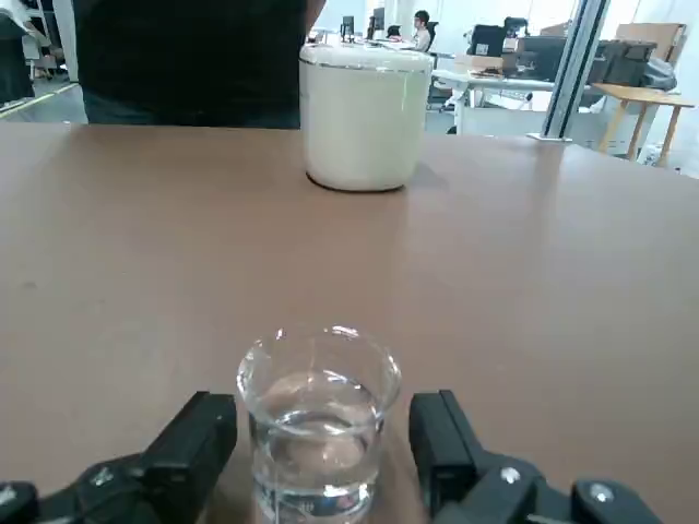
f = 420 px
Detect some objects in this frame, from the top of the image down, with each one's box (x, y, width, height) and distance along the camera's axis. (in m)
- black computer monitor: [374, 8, 10, 23]; 5.704 m
- black computer monitor: [340, 15, 15, 26]; 5.528 m
- black computer monitor: [469, 25, 37, 32]; 2.313 m
- black computer monitor: [518, 36, 49, 46]; 2.406 m
- white cylindrical container: [300, 45, 131, 146]; 0.406 m
- cardboard box: [454, 53, 49, 19]; 2.384 m
- white desk: [433, 69, 222, 86]; 2.926 m
- wooden stool: [593, 83, 102, 84]; 2.091 m

